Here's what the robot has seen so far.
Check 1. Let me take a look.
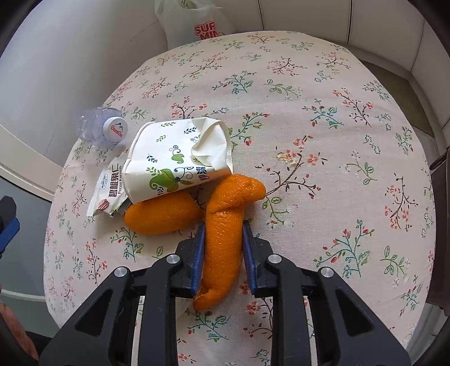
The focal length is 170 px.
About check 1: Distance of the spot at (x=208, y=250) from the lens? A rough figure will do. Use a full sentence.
Relative to the camera, the spot at (x=208, y=250) sits at a depth of 102mm.
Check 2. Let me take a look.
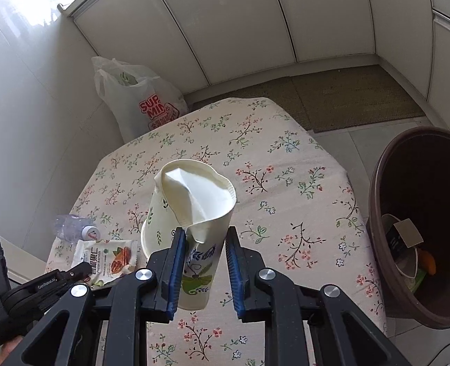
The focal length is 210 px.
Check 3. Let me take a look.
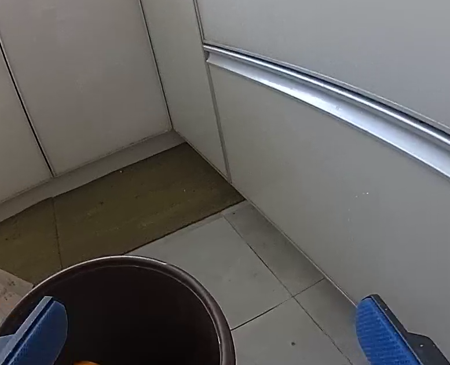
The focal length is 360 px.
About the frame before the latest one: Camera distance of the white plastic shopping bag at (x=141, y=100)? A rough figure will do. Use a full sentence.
From where the picture was taken, the white plastic shopping bag at (x=141, y=100) is about 736mm away.
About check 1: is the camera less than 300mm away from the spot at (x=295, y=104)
Yes
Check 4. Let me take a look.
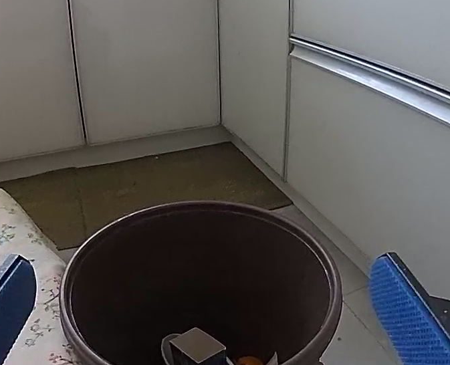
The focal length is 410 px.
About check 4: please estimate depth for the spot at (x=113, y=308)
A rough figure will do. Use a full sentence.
The z-distance from the camera to the spot at (x=113, y=308) is 447mm.
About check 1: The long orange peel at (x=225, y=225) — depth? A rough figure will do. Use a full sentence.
The distance from the camera to the long orange peel at (x=225, y=225) is 105mm.
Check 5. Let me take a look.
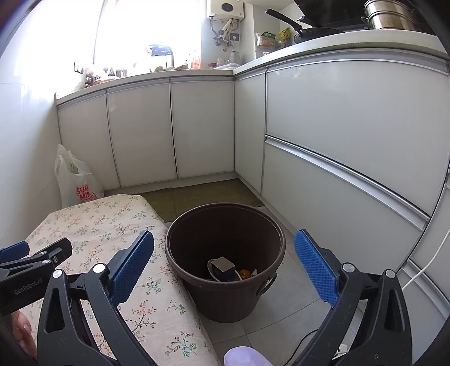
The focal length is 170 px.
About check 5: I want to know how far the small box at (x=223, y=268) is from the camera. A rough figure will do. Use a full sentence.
The distance between the lens and the small box at (x=223, y=268) is 448mm.
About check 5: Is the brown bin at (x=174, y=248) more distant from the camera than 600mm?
No
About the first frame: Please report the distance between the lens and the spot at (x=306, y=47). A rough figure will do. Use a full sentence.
Looking through the camera, the spot at (x=306, y=47) is about 198mm away.
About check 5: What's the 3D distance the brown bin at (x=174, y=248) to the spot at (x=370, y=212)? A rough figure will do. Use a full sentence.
Measured point to point, the brown bin at (x=174, y=248) and the spot at (x=370, y=212) are 484mm apart.
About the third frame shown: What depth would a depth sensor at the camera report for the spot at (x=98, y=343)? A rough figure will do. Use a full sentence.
From where the picture was taken, the spot at (x=98, y=343) is about 419mm away.
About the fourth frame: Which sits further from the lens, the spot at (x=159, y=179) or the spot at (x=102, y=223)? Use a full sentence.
Between the spot at (x=102, y=223) and the spot at (x=159, y=179), the one lying at greater depth is the spot at (x=159, y=179).
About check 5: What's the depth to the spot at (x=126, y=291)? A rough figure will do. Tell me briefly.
The spot at (x=126, y=291) is at a depth of 65mm.
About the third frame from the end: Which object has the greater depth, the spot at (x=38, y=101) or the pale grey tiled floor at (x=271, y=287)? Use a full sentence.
Comparing the pale grey tiled floor at (x=271, y=287) and the spot at (x=38, y=101), the more distant object is the spot at (x=38, y=101).
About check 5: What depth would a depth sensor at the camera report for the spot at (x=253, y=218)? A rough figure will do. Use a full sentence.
The photo places the spot at (x=253, y=218) at a depth of 447mm.
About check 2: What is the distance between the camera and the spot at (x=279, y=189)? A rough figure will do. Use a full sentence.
Looking through the camera, the spot at (x=279, y=189) is about 271mm away.
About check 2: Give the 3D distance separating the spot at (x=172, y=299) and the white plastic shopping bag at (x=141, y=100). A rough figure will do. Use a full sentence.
In the real scene, the spot at (x=172, y=299) and the white plastic shopping bag at (x=141, y=100) are separated by 816mm, point to point.
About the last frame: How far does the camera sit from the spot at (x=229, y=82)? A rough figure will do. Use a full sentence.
Along the camera's viewing axis, the spot at (x=229, y=82) is 969mm out.
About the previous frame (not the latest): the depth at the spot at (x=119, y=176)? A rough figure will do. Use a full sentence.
Looking through the camera, the spot at (x=119, y=176) is about 1118mm away.
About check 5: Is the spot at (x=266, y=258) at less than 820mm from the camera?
Yes
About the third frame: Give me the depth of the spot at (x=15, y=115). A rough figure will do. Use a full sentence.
From where the picture was taken, the spot at (x=15, y=115) is about 865mm away.
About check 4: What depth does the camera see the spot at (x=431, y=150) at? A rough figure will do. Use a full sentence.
The z-distance from the camera to the spot at (x=431, y=150) is 492mm.
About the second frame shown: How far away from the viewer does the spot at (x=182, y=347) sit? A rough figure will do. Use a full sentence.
The range from the camera to the spot at (x=182, y=347) is 188mm.
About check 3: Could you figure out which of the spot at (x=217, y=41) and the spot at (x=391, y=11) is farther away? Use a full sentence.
Measured from the camera, the farther of the spot at (x=217, y=41) and the spot at (x=391, y=11) is the spot at (x=217, y=41).
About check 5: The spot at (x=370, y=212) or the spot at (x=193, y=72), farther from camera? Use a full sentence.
As for the spot at (x=370, y=212) and the spot at (x=193, y=72), the farther away is the spot at (x=193, y=72).
